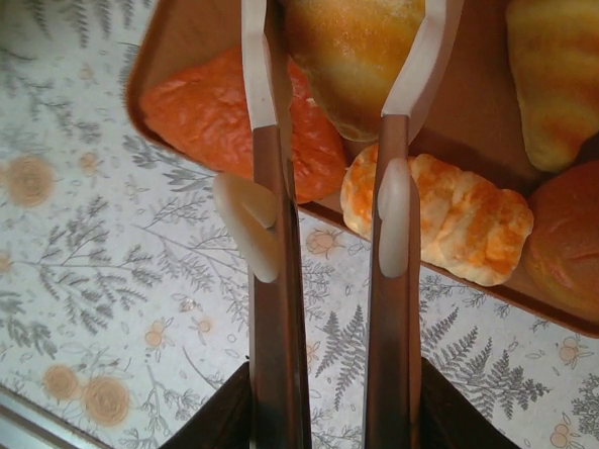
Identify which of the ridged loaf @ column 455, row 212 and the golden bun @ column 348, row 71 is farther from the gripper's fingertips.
ridged loaf
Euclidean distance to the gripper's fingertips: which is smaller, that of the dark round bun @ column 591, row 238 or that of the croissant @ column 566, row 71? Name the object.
dark round bun
